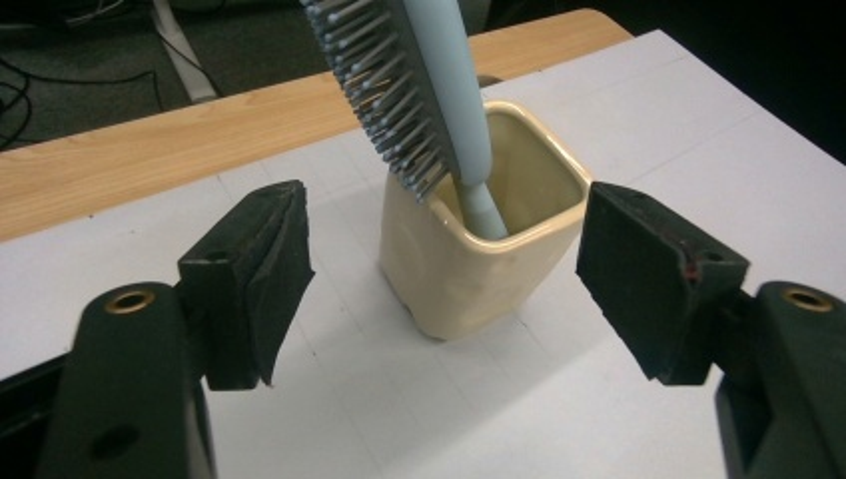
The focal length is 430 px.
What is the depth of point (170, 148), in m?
0.336
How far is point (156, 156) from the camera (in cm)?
33.0
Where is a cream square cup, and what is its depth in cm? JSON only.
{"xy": [461, 276], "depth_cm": 19.0}
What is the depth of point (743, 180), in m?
0.390
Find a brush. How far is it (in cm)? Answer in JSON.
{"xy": [396, 46], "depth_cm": 13.3}
